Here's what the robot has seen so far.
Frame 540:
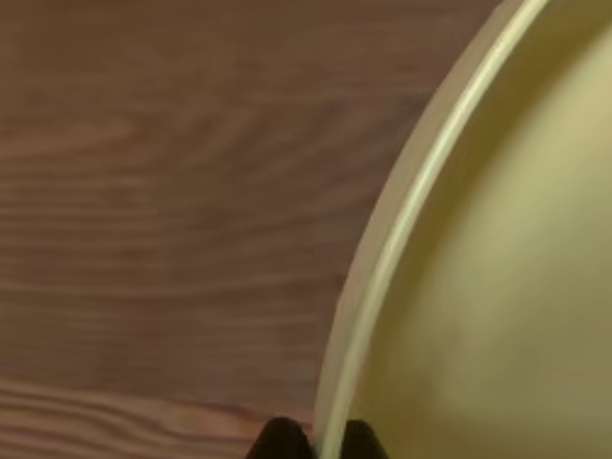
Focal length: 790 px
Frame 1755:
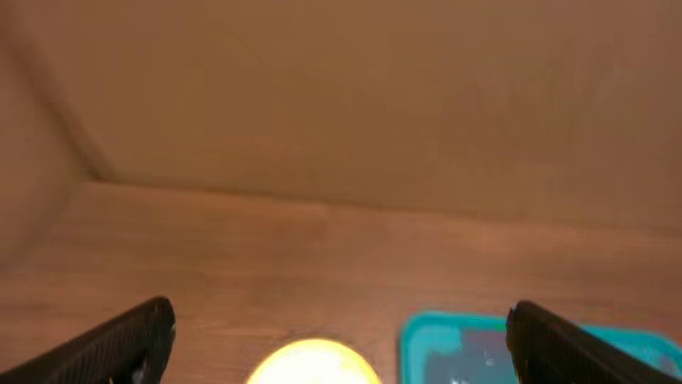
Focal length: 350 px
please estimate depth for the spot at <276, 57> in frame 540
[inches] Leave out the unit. 13.2
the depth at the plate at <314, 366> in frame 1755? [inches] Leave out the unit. 18.3
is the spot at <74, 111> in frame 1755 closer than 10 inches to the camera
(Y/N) N
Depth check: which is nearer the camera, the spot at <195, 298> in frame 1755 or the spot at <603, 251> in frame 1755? spot at <195, 298> in frame 1755
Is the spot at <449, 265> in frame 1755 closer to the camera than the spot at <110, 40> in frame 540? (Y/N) N
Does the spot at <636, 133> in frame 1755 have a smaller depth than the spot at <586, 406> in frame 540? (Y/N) N
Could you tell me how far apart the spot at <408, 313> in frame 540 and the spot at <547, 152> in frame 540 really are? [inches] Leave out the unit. 1.1
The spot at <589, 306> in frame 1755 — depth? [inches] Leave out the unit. 21.6
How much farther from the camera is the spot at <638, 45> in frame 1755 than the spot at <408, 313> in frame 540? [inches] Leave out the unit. 12.8
